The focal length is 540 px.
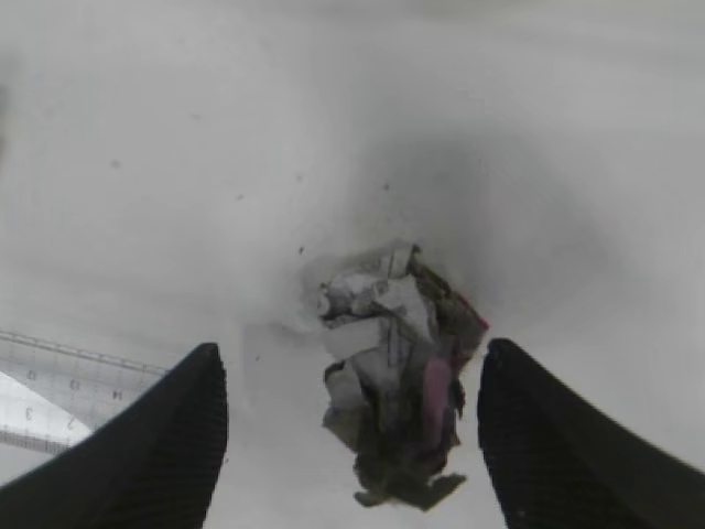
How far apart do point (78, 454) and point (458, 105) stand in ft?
0.301

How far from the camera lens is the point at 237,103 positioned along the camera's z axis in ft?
0.377

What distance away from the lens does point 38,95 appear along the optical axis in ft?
0.380

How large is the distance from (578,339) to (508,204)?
38 millimetres

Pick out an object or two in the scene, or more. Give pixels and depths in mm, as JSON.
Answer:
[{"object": "crumpled printed paper wad", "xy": [391, 369], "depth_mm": 104}]

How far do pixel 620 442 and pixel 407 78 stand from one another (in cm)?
7.6

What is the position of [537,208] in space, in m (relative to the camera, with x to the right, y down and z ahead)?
(0.040, -0.008, 0.119)

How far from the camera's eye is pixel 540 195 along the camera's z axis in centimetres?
11.8

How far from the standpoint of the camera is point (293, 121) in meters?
0.116

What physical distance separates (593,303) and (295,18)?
9.1cm

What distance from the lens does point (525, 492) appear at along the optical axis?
9.4cm

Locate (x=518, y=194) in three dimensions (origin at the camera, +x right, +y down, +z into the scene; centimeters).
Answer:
(3.6, -1.1, 11.8)

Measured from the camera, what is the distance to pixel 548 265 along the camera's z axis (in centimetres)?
12.3

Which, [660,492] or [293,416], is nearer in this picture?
[660,492]

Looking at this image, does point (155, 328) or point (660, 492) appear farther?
point (155, 328)

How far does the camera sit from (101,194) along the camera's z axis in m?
0.122

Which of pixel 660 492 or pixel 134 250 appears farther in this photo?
pixel 134 250

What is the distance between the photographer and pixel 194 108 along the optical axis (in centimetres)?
11.6
